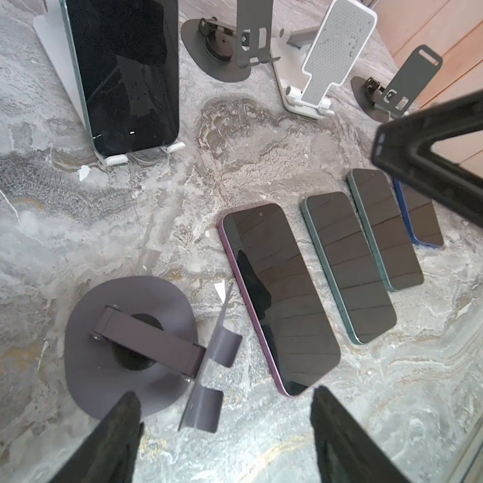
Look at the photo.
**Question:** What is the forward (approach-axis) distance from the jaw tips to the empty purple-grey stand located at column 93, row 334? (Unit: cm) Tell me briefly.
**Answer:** 6.0 cm along the approach axis.

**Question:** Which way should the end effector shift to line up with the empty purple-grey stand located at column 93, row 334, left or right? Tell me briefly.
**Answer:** From what I can see, left.

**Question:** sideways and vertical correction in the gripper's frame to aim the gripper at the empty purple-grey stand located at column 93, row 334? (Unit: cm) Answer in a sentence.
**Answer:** Move the gripper 7.5 cm to the left and 2.4 cm down.

